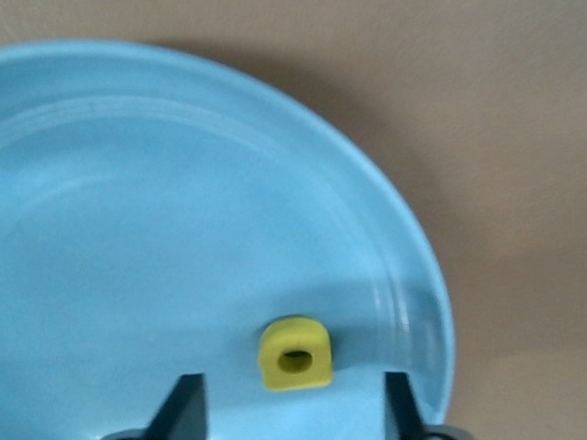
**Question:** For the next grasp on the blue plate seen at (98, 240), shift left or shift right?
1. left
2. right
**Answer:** 1

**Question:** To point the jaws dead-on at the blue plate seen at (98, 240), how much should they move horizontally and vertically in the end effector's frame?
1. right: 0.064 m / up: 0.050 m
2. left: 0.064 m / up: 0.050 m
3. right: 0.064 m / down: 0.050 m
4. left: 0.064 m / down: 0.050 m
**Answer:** 2

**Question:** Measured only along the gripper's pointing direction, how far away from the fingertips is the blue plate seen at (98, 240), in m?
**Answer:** 0.007 m.

